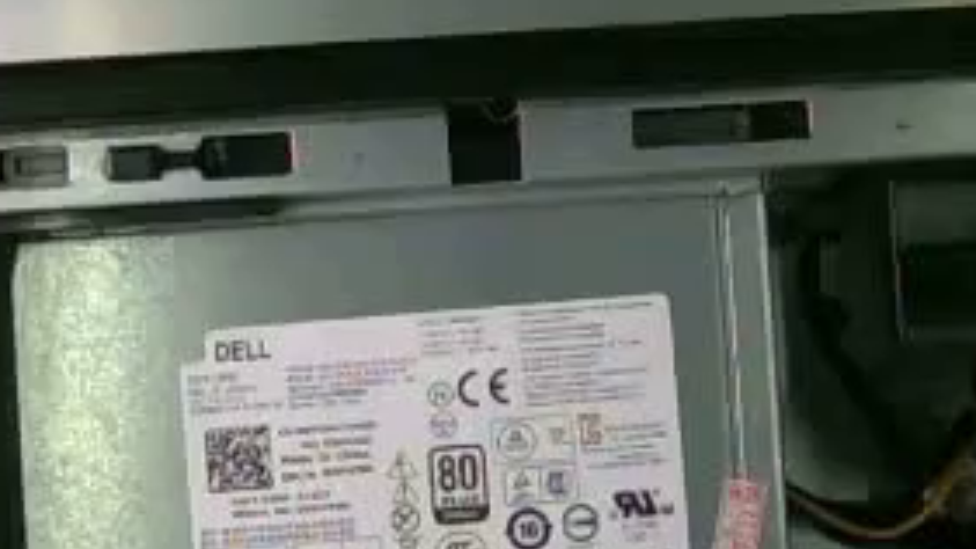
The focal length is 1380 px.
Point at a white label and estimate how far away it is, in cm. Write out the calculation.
Pixel: (456, 446)
Endpoints: (190, 468), (678, 429)
Size in pixels = sqrt((678 - 190)^2 + (468 - 429)^2) = 490 px
True size: about 7.6 cm
Distance = focal length * true size / size in pixels = 1380 * 7.6 / 490 = 21.4 cm
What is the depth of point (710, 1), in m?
0.377
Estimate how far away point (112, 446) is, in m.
0.214
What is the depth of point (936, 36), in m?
0.208
